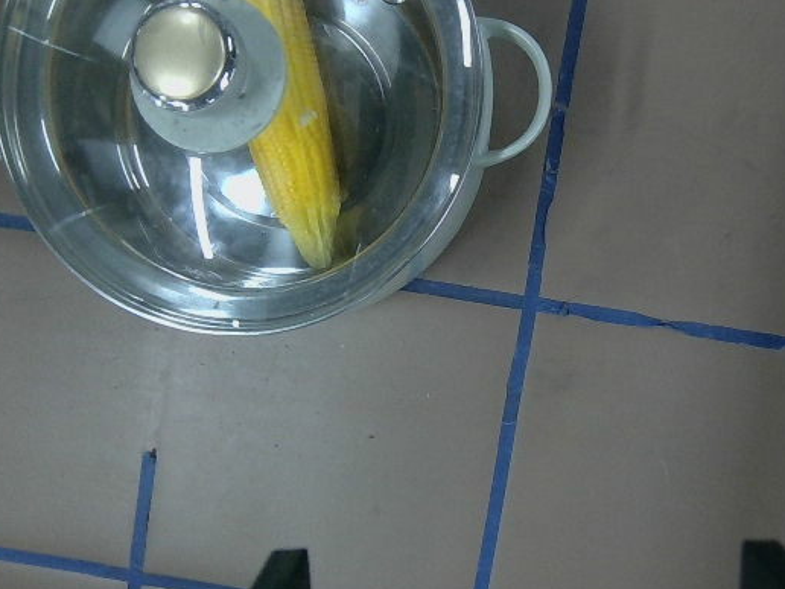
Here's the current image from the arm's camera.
[request] If I want the fingers aimed exactly at the corn, how do I shift them without going forward?
[A] 11.0cm right; 11.6cm down
[B] 11.0cm left; 11.6cm down
[C] 11.0cm left; 11.6cm up
[D] 11.0cm right; 11.6cm up
[reply] C
[request] how far left right up down to get on the lid
[A] 11.3cm right; 12.0cm up
[B] 11.3cm left; 12.0cm down
[C] 11.3cm right; 12.0cm down
[D] 11.3cm left; 12.0cm up
[reply] D
[request] gripper pushed 56cm where it points... still short of the corn?
[A] No
[B] Yes
[reply] A
